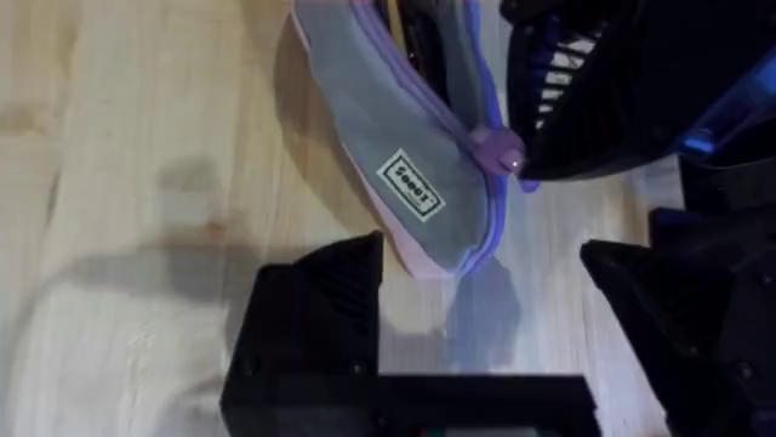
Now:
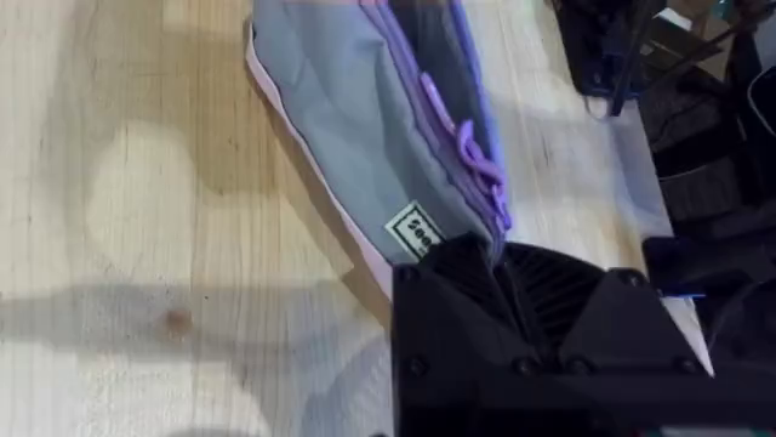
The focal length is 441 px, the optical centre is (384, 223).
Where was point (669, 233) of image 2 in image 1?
[680, 206]
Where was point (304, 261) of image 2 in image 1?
[325, 192]
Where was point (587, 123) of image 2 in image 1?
hidden
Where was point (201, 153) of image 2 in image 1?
[247, 92]
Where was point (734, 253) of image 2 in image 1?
[734, 227]
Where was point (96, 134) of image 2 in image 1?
[163, 68]
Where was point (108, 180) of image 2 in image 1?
[170, 107]
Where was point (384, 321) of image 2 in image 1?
[390, 251]
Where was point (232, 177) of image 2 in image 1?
[270, 115]
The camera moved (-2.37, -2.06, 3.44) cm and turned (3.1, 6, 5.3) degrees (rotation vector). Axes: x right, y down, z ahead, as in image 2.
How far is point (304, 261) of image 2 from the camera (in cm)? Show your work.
In image 1: (325, 192)
Lens distortion: small
Without the rotation = (325, 192) rotated by (-3.1, -6, -5.3) degrees = (276, 223)
Disparity in y = 223 - 261 = -38 px
Pixels from centre = 223 - 223 = 0 px
Depth = (focal length * move down - pixels from centre * move ahead) / disparity = (441 * (-2.06) - 0 * 3.44) / (-38) = (-908.46 - 0) / (-38) = -908.46 / (-38) = 23.9 cm
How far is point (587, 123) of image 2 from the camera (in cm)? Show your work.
In image 1: hidden, so can't triangulate
Depth by eye: about 35.8 cm
